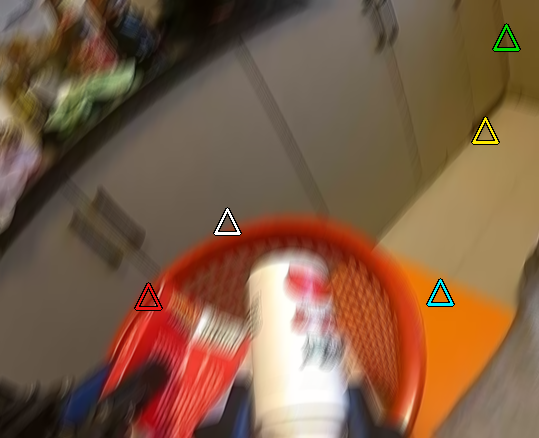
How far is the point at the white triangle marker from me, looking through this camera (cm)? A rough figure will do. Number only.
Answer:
76
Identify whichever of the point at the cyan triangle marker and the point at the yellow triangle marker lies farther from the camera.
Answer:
point at the yellow triangle marker
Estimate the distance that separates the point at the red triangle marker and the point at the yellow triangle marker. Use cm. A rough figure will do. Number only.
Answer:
146
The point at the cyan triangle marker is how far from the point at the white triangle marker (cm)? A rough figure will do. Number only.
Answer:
50
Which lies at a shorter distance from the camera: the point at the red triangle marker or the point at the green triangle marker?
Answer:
point at the red triangle marker
